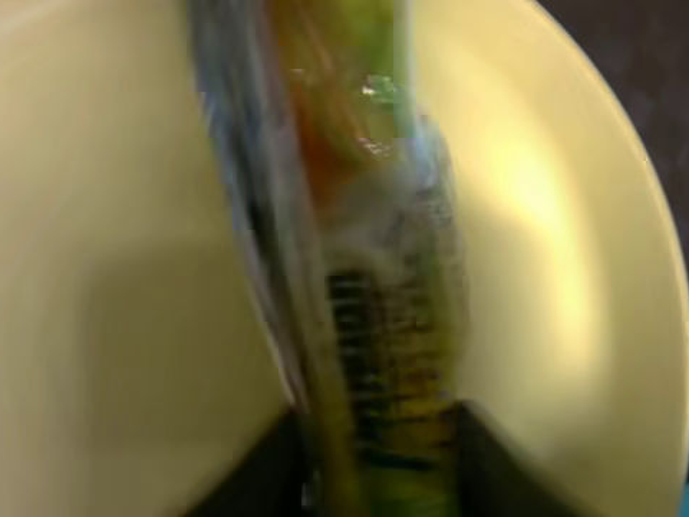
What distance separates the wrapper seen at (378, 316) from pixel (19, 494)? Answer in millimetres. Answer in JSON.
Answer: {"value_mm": 83}
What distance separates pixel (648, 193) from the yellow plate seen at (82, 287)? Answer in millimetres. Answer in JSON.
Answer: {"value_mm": 120}
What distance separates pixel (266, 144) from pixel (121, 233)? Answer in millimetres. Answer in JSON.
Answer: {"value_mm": 42}
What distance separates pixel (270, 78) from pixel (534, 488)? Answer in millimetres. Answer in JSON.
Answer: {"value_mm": 78}
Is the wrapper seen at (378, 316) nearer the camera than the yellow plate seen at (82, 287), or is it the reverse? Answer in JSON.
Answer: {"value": "wrapper"}
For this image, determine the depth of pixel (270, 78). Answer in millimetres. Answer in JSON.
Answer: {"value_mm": 85}
